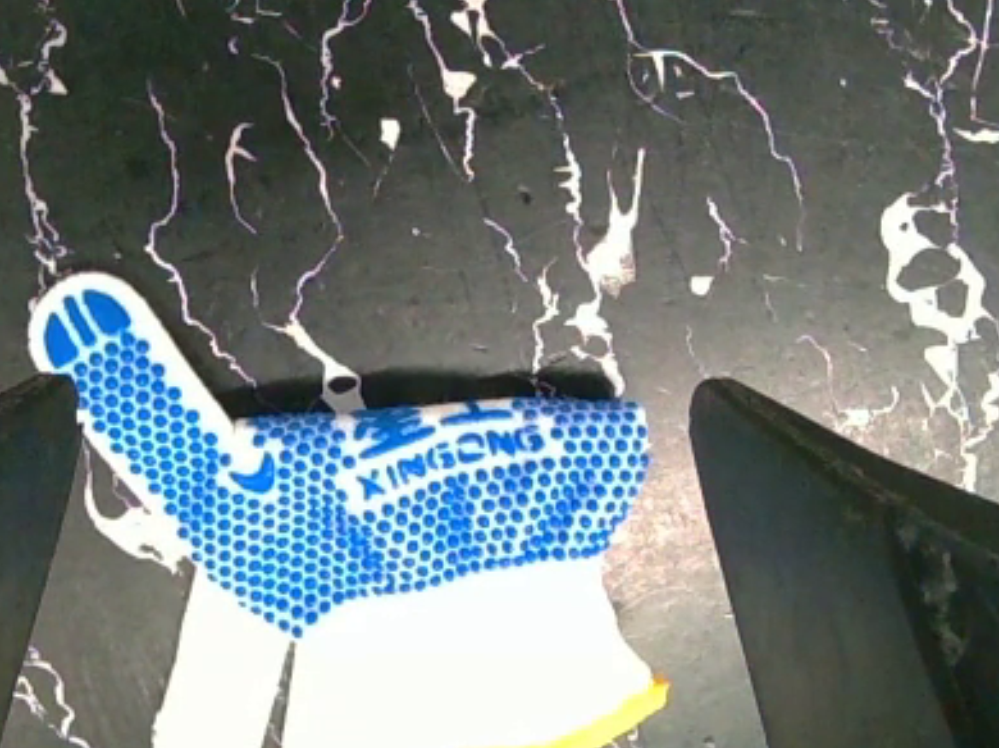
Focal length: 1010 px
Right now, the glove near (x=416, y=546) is 0.11 m from the gripper tips.
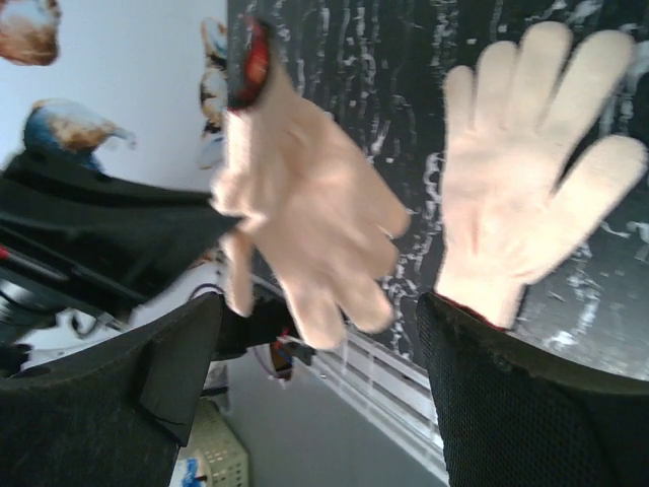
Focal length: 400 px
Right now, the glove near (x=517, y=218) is 0.20 m from the gripper tips.
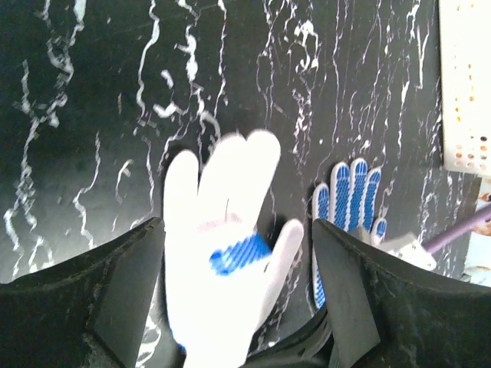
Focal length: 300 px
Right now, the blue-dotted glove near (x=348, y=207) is 0.23 m from the gripper tips.
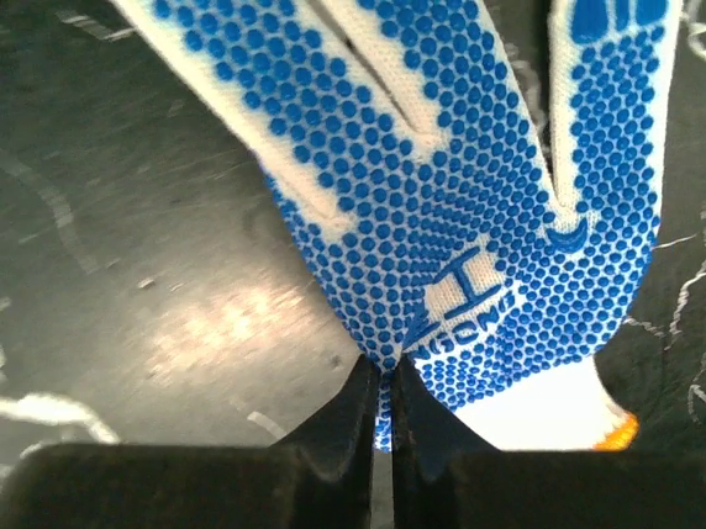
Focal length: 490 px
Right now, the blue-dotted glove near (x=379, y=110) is 0.07 m from the gripper tips.
